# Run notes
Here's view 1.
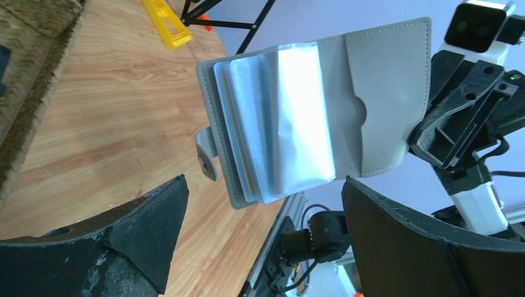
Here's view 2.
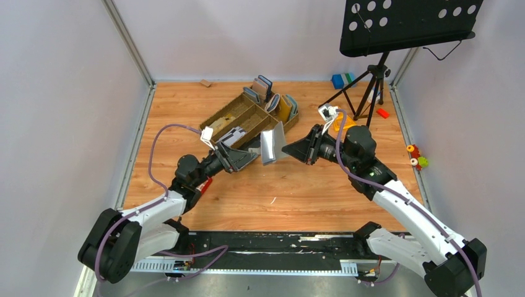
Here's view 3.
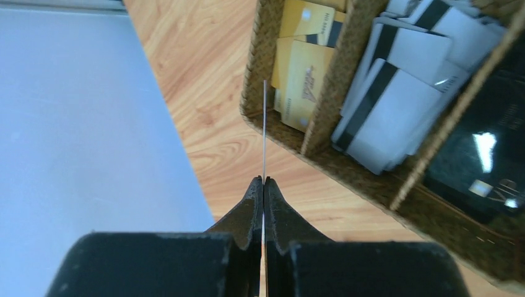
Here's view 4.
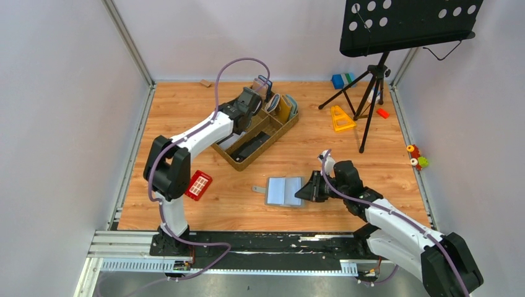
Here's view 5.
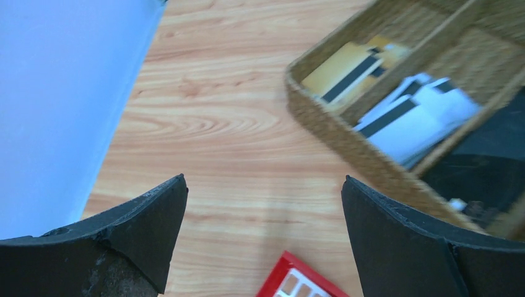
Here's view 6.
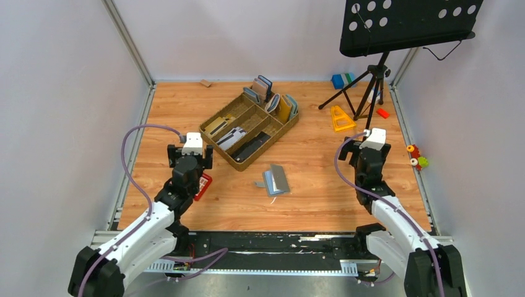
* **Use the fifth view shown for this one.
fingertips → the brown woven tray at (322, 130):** 6.0 in.
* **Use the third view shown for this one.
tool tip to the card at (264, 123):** 5.0 in.
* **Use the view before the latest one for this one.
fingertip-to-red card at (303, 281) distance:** 5.8 in.
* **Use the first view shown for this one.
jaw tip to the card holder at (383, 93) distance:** 4.0 in.
